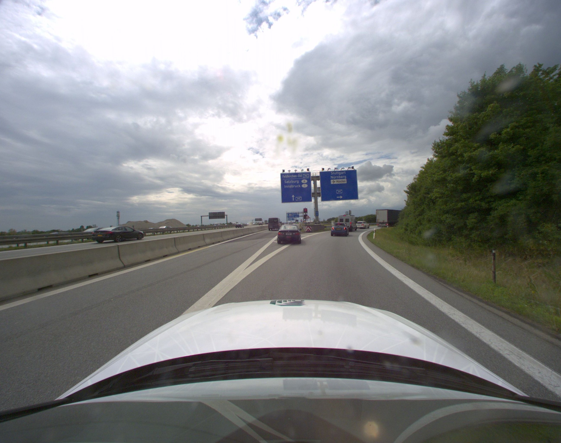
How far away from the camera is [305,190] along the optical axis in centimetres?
3948

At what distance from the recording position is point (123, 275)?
6383mm

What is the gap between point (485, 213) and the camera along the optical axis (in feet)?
34.9

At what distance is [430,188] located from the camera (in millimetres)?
15266

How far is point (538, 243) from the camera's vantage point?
7.44 m

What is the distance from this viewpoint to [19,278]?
4.74 metres

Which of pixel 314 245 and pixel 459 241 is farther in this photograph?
pixel 314 245

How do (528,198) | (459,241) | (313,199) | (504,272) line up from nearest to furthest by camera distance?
(504,272)
(528,198)
(459,241)
(313,199)

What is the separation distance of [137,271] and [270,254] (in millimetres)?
5119

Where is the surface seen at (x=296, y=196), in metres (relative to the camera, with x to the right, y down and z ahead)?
(2.27, -4.36, 39.52)

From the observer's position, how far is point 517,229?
26.4 ft

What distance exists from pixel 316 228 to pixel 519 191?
2384 centimetres

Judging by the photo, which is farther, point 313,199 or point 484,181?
point 313,199

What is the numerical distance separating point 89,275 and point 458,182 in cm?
1614

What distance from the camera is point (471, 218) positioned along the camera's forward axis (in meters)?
10.7

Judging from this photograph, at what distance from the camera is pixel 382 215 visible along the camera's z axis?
155 ft

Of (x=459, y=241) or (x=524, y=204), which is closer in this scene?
(x=524, y=204)

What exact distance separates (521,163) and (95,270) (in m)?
16.3

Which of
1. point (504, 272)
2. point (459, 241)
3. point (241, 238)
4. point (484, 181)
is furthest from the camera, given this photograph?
point (241, 238)

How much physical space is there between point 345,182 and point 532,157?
31.5 metres

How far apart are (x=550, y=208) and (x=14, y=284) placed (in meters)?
16.2

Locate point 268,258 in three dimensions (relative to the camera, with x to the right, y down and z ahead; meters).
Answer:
(-0.69, 1.59, 8.93)

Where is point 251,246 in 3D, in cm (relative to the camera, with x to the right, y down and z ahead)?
(-208, 166, 1333)
